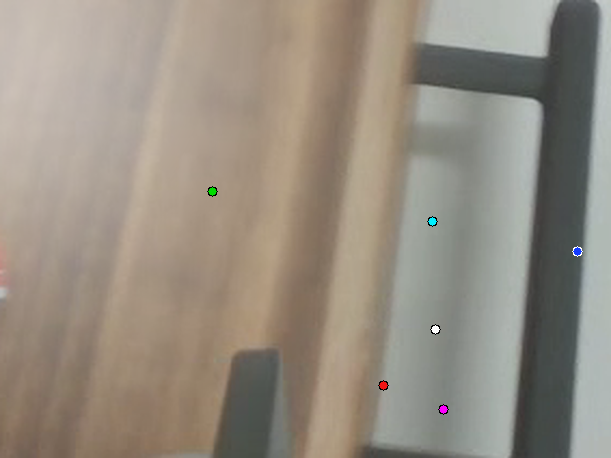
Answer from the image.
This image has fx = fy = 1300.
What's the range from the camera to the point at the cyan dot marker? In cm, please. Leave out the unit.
42.3
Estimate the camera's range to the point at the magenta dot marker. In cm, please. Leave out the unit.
39.7
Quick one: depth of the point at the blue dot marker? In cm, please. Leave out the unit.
36.1
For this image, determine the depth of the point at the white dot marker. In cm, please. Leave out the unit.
40.8
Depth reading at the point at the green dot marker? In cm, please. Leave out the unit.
29.3
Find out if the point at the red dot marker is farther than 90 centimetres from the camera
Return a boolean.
false
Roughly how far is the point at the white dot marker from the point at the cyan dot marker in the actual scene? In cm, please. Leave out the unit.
3.7
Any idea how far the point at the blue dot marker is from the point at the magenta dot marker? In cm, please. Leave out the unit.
6.9
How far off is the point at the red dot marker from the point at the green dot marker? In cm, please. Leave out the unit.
13.0
